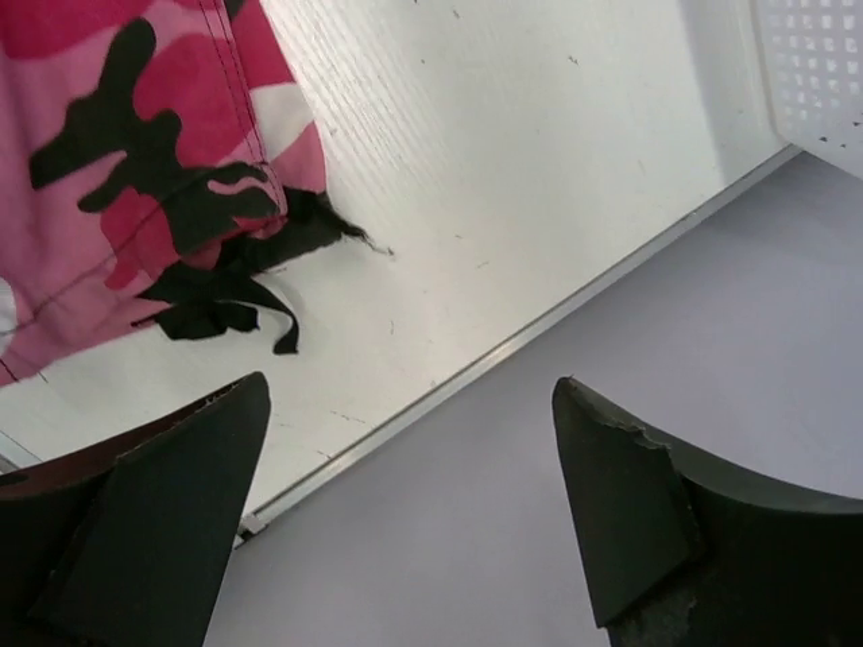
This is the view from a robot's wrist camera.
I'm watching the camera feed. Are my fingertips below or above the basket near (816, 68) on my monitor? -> Below.
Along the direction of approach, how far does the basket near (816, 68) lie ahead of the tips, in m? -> 0.200 m.
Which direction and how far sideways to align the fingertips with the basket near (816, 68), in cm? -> Right by 20.7 cm.
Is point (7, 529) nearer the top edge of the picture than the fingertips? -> No.
